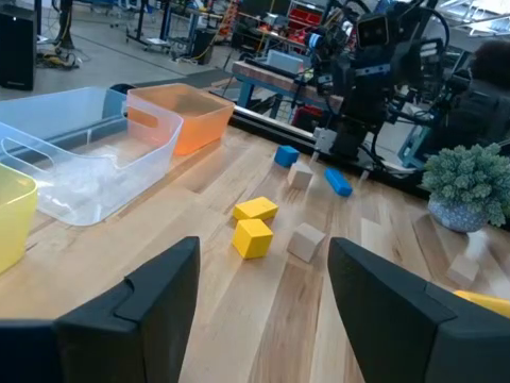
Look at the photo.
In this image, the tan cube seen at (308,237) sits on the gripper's right.
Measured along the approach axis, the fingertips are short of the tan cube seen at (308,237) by 251 mm.
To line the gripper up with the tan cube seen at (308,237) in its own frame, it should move 67 mm right and 122 mm down.
